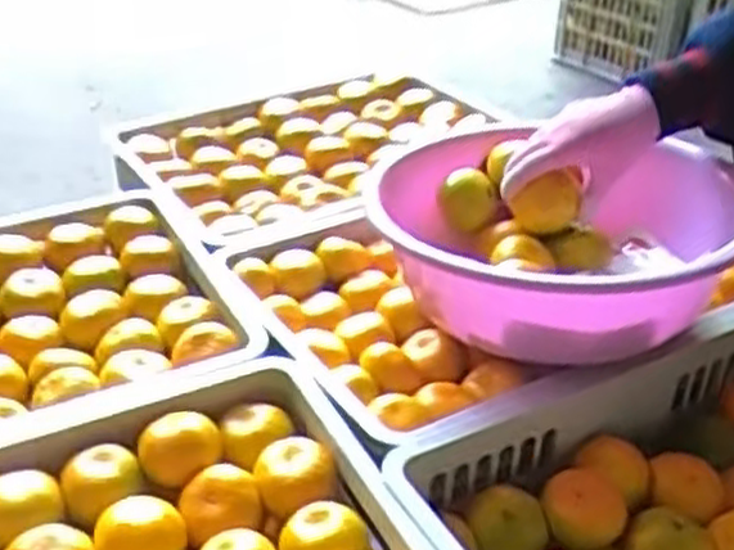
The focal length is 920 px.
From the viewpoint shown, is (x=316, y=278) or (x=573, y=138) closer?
(x=573, y=138)

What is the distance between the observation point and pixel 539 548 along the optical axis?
77.0cm

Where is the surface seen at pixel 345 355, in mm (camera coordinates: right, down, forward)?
(-21, 78, 890)

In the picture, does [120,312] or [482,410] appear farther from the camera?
[120,312]

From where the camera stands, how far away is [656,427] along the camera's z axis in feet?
2.947

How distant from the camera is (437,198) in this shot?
98.9 cm

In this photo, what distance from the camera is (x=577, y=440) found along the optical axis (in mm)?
836

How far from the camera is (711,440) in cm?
91.8

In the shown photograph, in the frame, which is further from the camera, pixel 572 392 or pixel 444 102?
pixel 444 102

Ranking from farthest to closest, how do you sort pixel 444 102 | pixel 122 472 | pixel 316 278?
pixel 444 102, pixel 316 278, pixel 122 472

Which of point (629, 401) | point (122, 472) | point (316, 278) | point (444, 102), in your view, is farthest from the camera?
point (444, 102)

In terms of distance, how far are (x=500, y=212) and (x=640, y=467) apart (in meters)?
0.330

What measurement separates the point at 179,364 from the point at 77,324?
13.0 centimetres

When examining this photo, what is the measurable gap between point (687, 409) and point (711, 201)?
0.726 ft

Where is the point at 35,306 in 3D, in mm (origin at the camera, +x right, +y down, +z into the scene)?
(-340, 32, 928)

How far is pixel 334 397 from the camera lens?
83.5 centimetres

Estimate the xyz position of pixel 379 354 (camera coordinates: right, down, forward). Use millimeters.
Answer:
(12, 76, 883)

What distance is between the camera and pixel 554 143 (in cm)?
88.6

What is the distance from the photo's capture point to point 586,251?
0.976m

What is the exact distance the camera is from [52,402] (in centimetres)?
79.4

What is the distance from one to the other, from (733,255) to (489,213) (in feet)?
1.028

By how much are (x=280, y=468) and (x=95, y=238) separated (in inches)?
17.48

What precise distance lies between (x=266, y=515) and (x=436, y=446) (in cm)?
14.8
